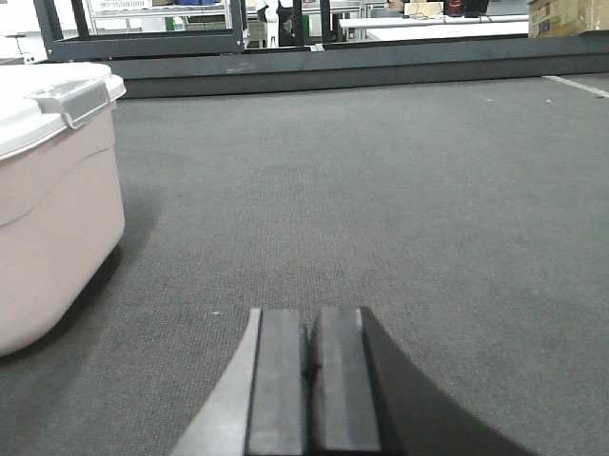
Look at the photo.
Estimate how far from the lens pixel (140, 331) is. Round it. Spell it out.
Thirty-two centimetres

distance from pixel (204, 192) to pixel (140, 331)? Round it. Spell it out.
Twenty-four centimetres

Depth to pixel (212, 239), please. Round it. Spell it out.
Forty-four centimetres

Determine whether pixel (122, 404) is located at a distance greater than 60 centimetres from the camera. Reply YES or NO.
NO

Find the difference in distance from the camera, pixel (576, 92) versus pixel (398, 400). Round it. Spell it out.
Eighty centimetres

